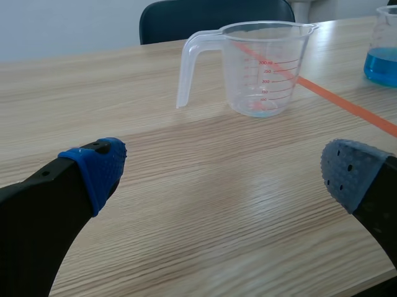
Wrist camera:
Tell me how far into the scene the dark chair @ (215, 16) sits, measured from the camera. About 26.1 inches.
Tell me how far into the scene pixel (293, 142) sits, measured from the camera. About 9.4 inches.
Tell me how far into the scene pixel (102, 200) sits, measured from the camera. About 3.8 inches.
Tell me how far into the scene pixel (32, 50) sits, measured from the camera. About 39.9 inches.
Tell me how far into the scene pixel (224, 9) sits, measured from the camera. About 26.1 inches.
Tell me how far into the scene pixel (150, 203) sits, measured from the camera. About 7.2 inches.
Could you work out the distance between pixel (224, 9) and the dark chair @ (215, 16)? About 1.2 inches.
